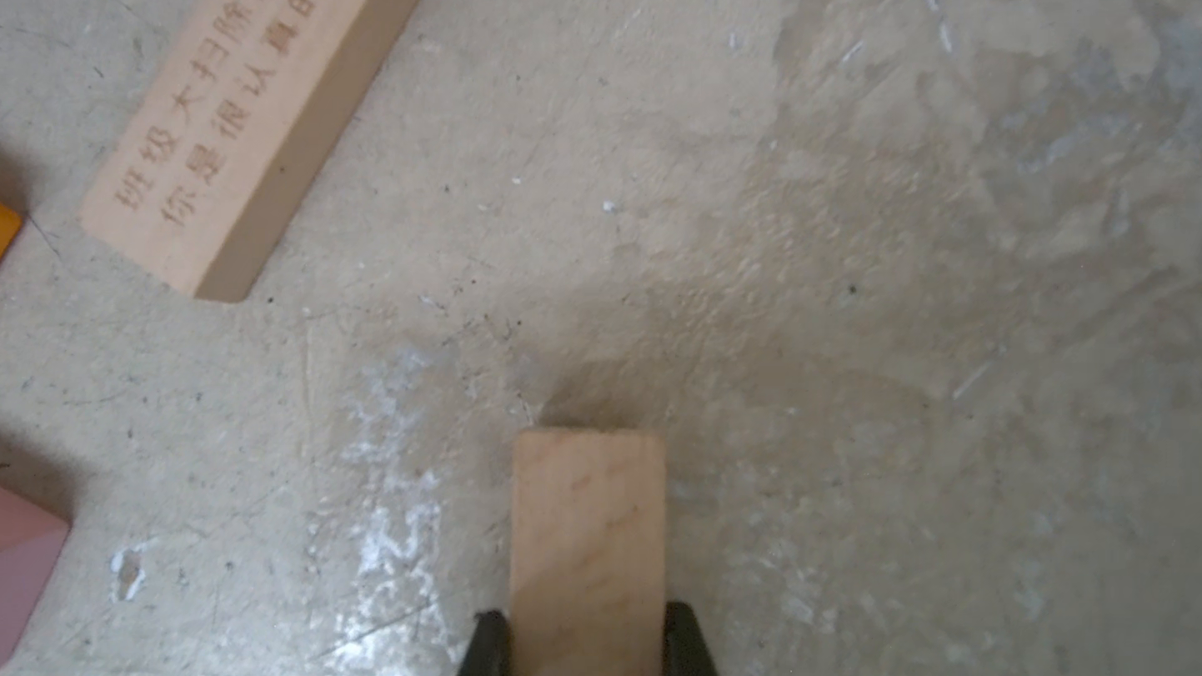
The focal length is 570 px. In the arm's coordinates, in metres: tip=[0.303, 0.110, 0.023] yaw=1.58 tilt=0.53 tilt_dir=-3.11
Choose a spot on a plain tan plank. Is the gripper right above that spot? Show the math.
Plain tan plank: at (591, 480)
Going straight down, the gripper lands at: (564, 648)
Gap right in the picture: about 0.004 m
Gap up in the picture: about 0.027 m
Picture right, in the arm's axes = (cos(yaw), sin(yaw)) = (cos(1.58), sin(1.58)) = (-0.009, 1.000)
Picture up, in the arm's axes = (-sin(yaw), cos(yaw)) = (-1.000, -0.009)
Move = gap right * picture right + gap up * picture up = 0.004 * (-0.009, 1.000) + 0.027 * (-1.000, -0.009) = (-0.027, 0.004) m
Target = tip + move = (0.303, 0.110) + (-0.027, 0.004) = (0.276, 0.114) m
Distance to move = sqrt((-0.027)^2 + 0.004^2) = 0.027 m
Lined up (within 0.02 m)? 0.027 >= 0.02, so no
